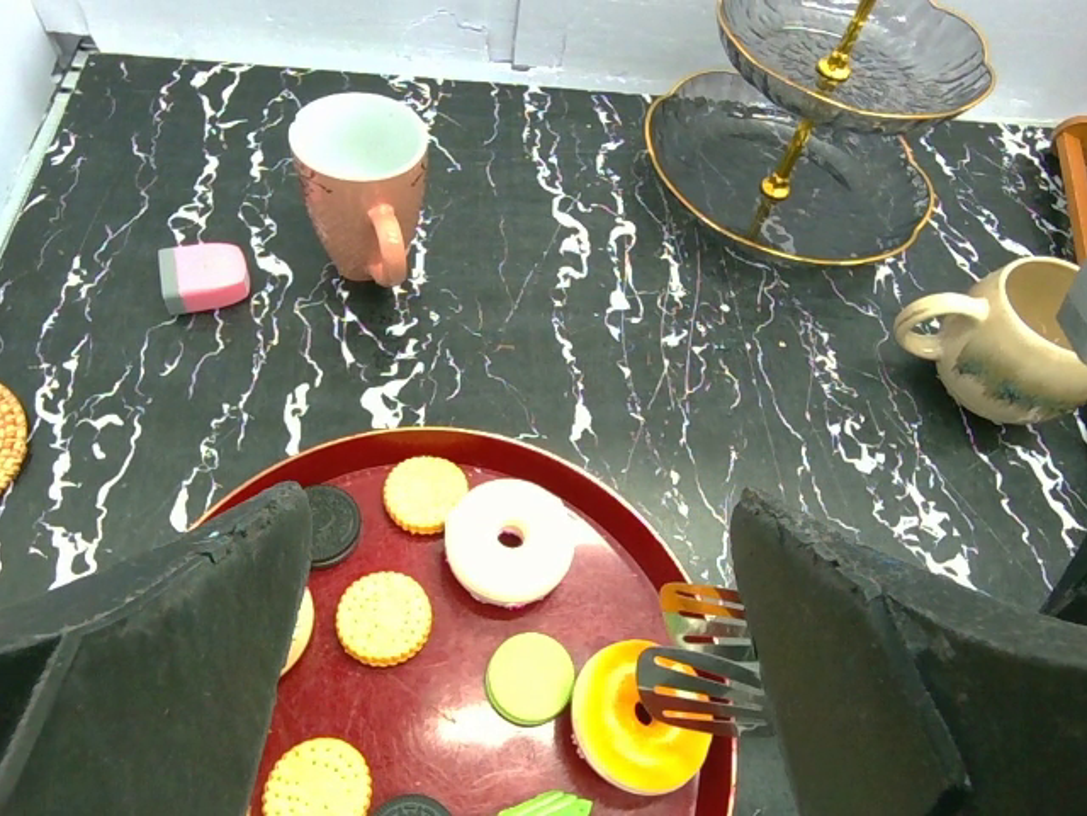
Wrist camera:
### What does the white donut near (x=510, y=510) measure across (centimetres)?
6.7

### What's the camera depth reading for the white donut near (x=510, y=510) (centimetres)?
39.9

